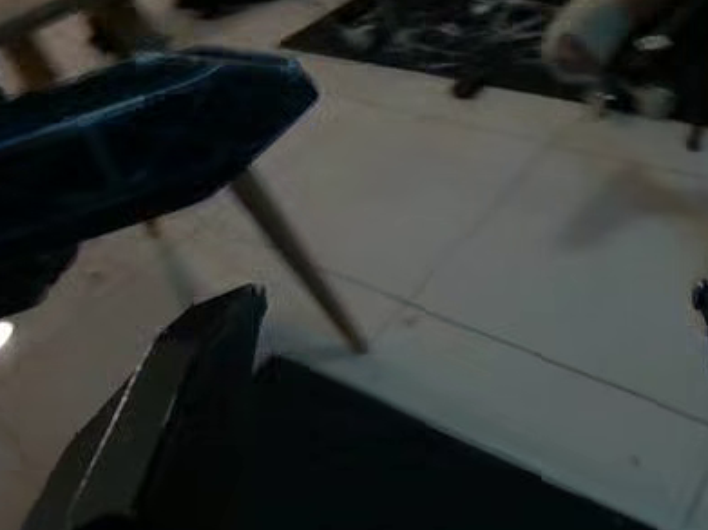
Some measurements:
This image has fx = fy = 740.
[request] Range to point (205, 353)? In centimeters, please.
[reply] About 9.5 cm
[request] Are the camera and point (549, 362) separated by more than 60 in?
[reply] No
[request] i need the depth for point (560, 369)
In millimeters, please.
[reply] About 1065 mm
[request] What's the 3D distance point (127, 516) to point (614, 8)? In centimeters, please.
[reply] About 107.4 cm
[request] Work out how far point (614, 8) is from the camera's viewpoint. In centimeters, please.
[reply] About 99.3 cm
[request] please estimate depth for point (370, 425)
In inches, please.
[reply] About 42.1 in
